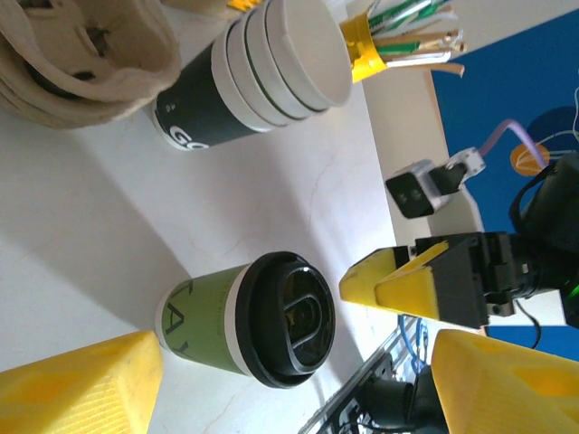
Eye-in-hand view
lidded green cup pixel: x=249, y=321
